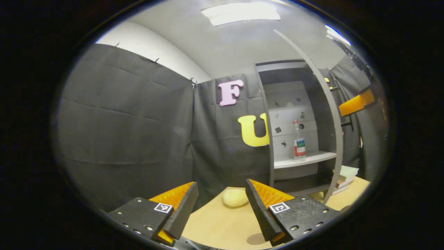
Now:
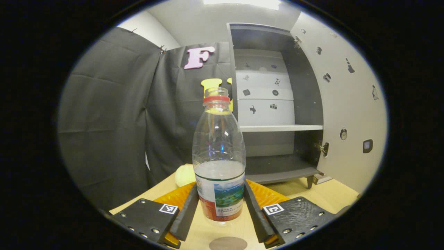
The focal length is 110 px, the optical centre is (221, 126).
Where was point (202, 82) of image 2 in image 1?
[239, 120]
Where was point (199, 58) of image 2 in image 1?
[232, 94]
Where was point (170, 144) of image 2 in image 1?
[215, 172]
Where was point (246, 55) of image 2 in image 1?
[274, 91]
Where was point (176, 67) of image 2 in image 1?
[212, 104]
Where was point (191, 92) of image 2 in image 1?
[230, 129]
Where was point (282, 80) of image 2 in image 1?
[306, 112]
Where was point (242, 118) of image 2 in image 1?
[277, 153]
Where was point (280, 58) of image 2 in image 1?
[303, 89]
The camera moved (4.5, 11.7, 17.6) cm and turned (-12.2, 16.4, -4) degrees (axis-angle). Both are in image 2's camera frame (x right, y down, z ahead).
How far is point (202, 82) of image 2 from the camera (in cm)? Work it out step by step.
Same point in image 1: (239, 120)
Lens distortion: too large to triangulate
Depth ≈ 81.3 cm
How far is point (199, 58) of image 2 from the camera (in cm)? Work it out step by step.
Same point in image 1: (232, 94)
Lens distortion: too large to triangulate
Depth ≈ 87.8 cm
